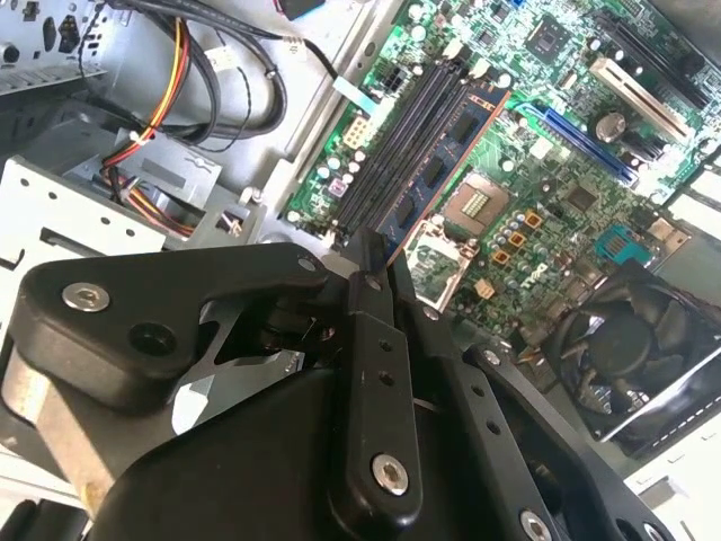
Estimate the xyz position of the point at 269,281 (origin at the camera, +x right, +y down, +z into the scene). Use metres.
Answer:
(-0.020, 0.002, 0.097)

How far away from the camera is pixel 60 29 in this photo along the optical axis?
0.234 m

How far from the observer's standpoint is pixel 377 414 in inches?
2.84

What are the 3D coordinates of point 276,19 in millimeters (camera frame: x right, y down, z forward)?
(-53, -159, 281)

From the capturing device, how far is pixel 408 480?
0.063 metres

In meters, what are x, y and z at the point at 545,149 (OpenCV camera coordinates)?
(0.133, -0.086, 0.317)

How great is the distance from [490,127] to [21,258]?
0.279m

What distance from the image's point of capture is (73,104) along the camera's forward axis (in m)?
0.249

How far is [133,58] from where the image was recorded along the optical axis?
0.951 ft

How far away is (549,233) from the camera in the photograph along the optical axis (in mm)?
351

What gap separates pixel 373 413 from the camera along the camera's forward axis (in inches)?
2.81

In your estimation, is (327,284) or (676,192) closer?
(327,284)

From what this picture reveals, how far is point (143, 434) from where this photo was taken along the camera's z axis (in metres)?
0.064

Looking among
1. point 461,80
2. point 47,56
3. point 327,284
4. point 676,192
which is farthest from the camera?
point 676,192

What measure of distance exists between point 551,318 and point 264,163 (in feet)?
0.894

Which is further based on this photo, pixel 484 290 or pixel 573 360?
pixel 484 290

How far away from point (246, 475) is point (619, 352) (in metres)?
0.286

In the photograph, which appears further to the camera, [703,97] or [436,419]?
[703,97]

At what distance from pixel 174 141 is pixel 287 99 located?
3.38 inches

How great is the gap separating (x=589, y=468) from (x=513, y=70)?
0.272 meters

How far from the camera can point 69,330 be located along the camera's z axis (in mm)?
62

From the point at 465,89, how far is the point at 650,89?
12.4 centimetres

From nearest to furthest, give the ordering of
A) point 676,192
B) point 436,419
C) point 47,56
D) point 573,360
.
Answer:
point 436,419 → point 47,56 → point 573,360 → point 676,192
